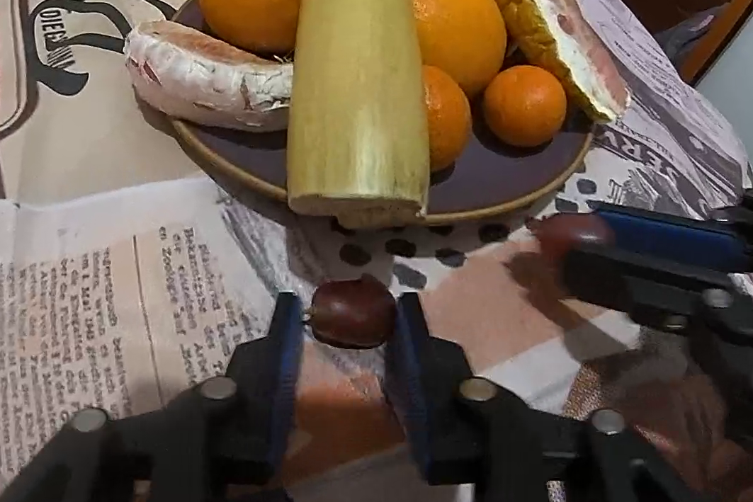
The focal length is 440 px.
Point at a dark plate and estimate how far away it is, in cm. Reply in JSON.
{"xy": [493, 179], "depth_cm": 14.6}
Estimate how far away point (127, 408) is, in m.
0.10
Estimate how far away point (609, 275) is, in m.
0.10
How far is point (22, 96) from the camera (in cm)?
13.9
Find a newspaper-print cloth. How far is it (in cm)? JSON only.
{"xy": [9, 249], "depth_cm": 10.7}
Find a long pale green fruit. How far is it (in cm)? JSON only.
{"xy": [355, 124], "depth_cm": 9.5}
